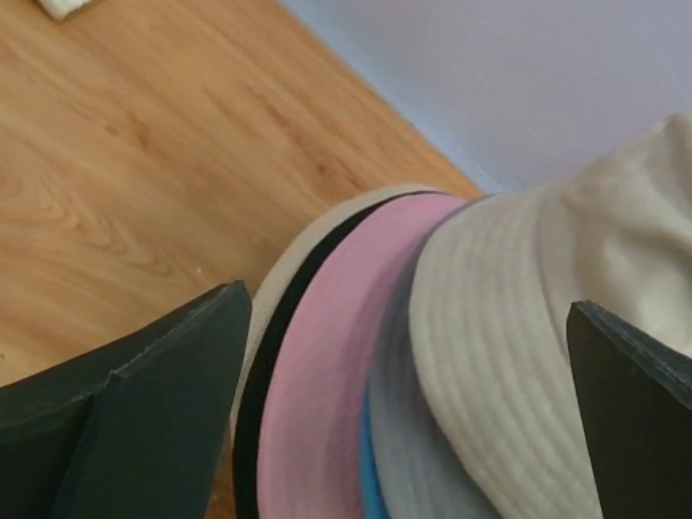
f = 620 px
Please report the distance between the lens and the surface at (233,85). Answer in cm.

49.4

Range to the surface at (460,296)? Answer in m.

0.241

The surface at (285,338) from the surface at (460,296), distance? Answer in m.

0.082

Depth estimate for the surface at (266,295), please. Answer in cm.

30.8

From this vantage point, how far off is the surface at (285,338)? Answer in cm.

27.7

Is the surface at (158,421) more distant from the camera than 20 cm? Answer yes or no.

no

